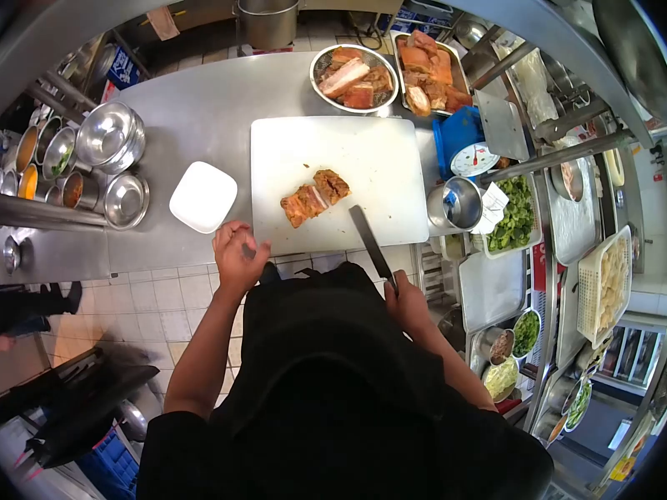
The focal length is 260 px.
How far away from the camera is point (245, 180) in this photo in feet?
1.926

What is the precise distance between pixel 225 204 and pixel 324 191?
229 mm

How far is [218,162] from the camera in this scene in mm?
579

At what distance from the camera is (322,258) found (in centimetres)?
147.1

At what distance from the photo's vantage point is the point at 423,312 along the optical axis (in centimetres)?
48.7

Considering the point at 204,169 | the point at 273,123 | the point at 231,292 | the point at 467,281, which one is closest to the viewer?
the point at 231,292

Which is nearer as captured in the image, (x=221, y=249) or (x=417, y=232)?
(x=221, y=249)

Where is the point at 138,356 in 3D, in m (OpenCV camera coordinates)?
(-1.380, 0.797, 1.336)

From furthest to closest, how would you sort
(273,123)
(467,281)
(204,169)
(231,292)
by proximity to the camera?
(467,281)
(273,123)
(204,169)
(231,292)

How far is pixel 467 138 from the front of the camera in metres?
0.553

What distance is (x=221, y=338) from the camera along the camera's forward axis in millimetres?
408

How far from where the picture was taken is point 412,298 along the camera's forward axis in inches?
19.44

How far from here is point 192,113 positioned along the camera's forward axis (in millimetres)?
556

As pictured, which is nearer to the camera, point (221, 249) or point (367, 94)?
point (221, 249)

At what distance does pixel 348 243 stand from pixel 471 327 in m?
0.746

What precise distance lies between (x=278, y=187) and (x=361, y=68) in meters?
0.372

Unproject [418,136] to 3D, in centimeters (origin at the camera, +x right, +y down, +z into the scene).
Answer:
(24.6, -31.8, 65.2)

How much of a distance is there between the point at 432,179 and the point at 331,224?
1.052ft

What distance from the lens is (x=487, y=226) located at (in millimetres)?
670

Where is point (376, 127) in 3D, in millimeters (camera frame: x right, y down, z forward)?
(120, -327, 629)

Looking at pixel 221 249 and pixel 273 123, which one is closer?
pixel 221 249

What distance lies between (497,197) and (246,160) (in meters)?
0.693

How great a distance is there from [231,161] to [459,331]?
1.491 m
